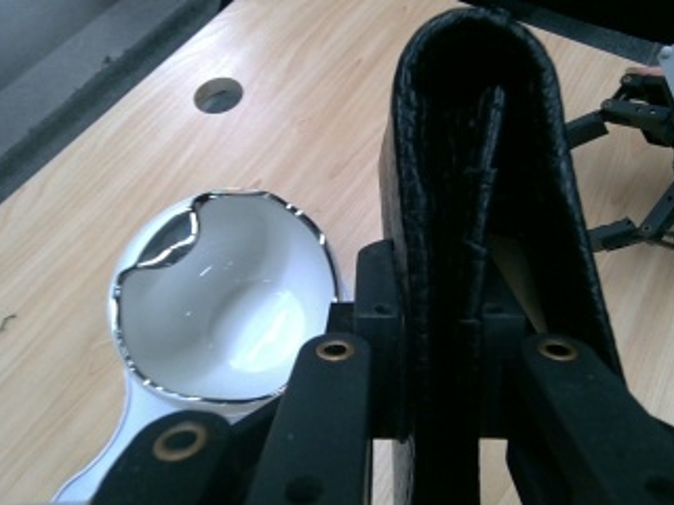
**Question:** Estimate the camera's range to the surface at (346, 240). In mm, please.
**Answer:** Around 378 millimeters

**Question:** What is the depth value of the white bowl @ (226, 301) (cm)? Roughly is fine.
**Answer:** Around 34 centimeters

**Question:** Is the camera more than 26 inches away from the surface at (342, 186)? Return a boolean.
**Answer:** False

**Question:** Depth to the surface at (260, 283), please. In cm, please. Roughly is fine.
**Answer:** Around 35 centimeters

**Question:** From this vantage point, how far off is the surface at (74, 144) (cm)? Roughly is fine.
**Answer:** Around 46 centimeters

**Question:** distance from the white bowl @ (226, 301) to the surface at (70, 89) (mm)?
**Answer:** Around 1311 millimeters

